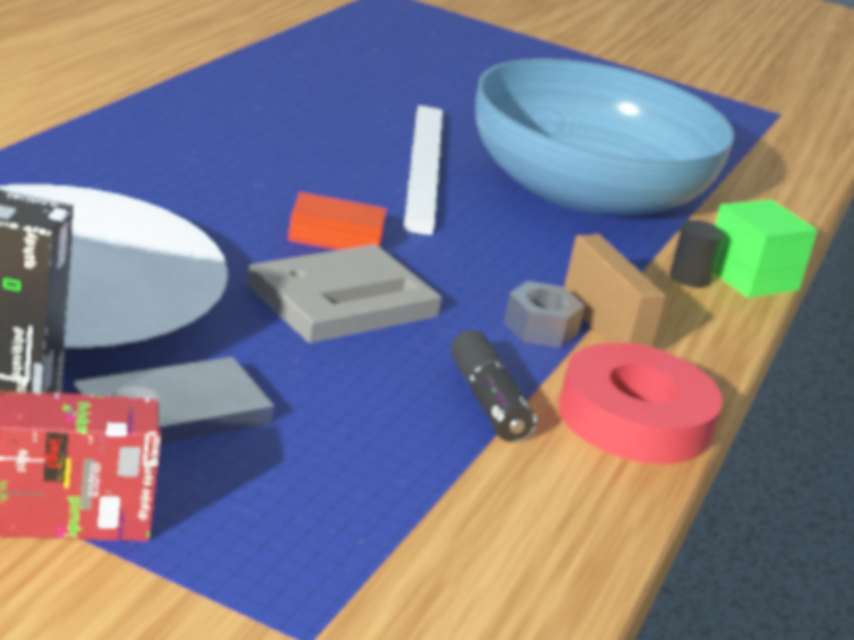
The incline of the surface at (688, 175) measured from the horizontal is 84°.
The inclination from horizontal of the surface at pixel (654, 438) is 90°.
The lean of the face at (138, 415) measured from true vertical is 90°.
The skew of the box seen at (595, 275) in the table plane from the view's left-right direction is 65°.
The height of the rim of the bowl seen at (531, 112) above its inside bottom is 5cm.
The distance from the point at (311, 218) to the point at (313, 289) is 7cm.
